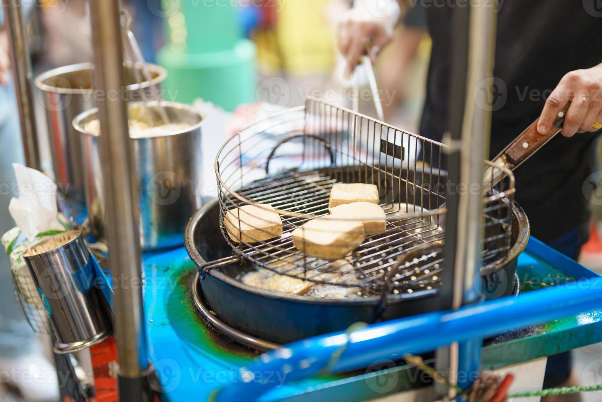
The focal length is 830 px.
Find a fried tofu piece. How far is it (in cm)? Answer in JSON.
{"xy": [276, 282], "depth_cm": 93.5}
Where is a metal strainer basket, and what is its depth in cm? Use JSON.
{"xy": [349, 156], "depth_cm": 112.9}
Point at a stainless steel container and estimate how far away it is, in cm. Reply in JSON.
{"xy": [153, 174], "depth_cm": 107.4}
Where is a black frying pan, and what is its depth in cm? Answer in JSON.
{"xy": [312, 310], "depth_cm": 85.3}
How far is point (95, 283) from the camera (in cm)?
100.0
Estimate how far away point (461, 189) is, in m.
0.750
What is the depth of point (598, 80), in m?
0.982
